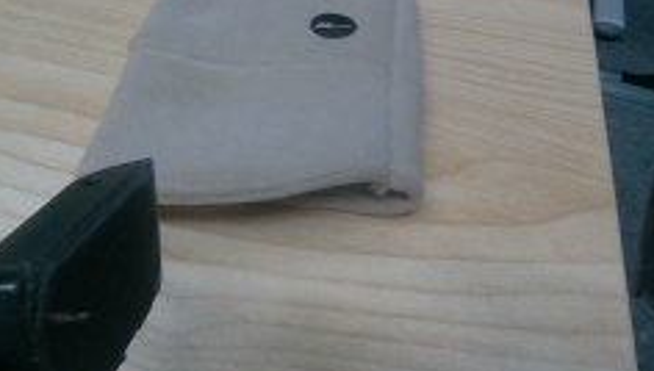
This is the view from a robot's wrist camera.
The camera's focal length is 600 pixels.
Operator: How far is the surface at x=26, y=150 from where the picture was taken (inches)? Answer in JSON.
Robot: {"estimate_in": 6.4}
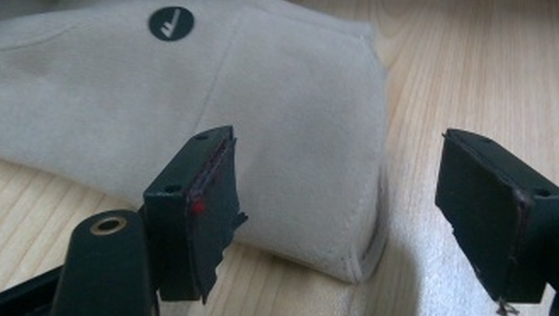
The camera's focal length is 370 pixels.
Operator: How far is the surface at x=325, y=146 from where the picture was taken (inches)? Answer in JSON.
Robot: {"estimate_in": 4.1}
